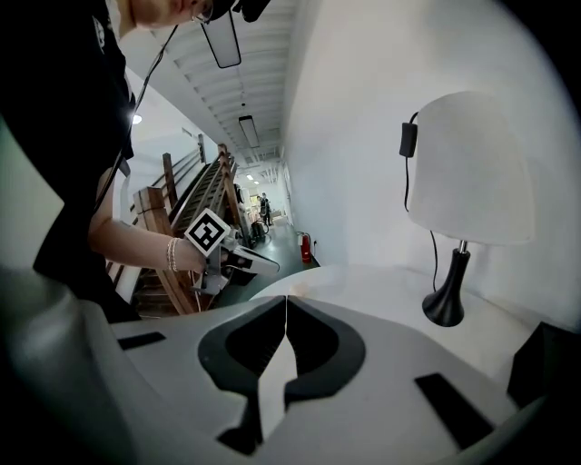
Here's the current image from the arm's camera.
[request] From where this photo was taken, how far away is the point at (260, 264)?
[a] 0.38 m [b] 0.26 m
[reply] [b]
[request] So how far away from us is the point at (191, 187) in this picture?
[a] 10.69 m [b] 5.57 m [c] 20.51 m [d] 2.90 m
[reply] [d]
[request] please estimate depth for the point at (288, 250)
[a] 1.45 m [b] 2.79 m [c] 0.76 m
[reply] [b]
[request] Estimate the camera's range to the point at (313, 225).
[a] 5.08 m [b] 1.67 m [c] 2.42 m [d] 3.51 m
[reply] [b]
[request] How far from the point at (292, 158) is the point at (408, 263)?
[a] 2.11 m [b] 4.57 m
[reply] [a]
